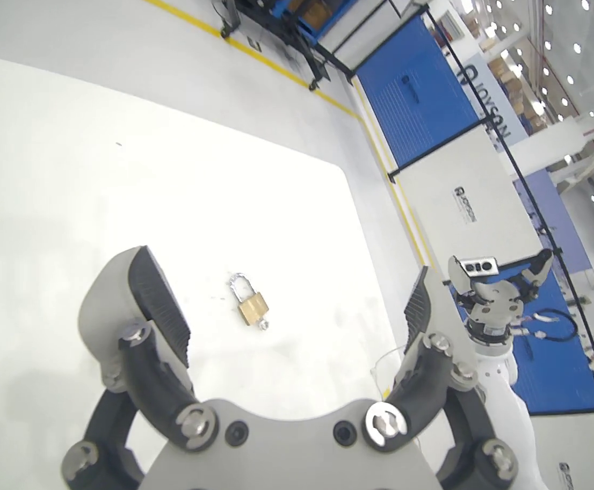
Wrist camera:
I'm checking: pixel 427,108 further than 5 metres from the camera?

No

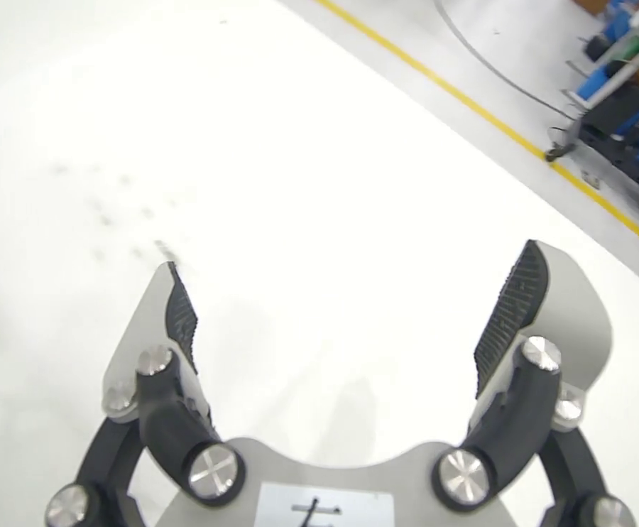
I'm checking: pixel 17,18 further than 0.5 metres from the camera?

No

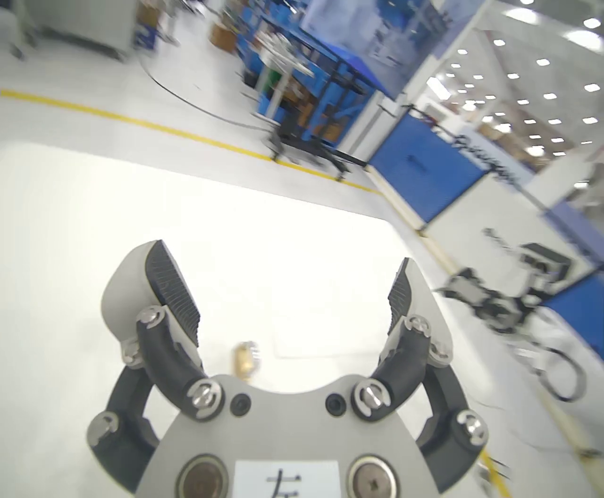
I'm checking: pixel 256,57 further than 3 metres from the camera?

Yes

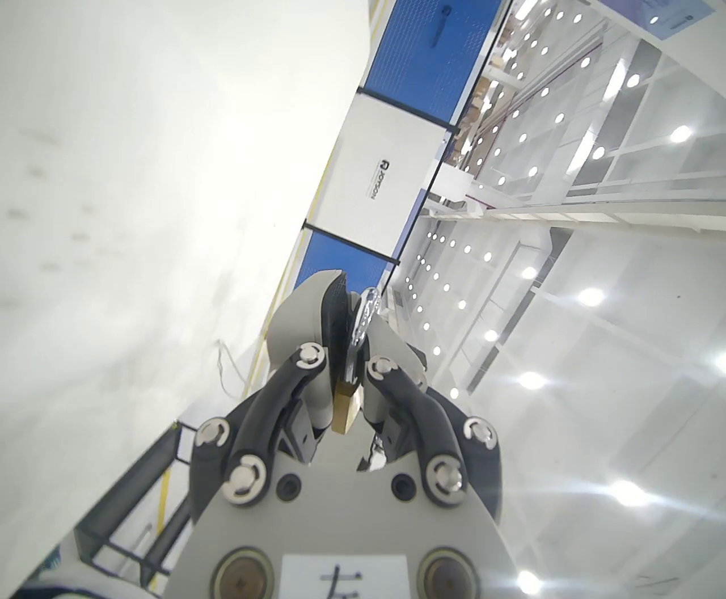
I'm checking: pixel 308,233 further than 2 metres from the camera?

Yes

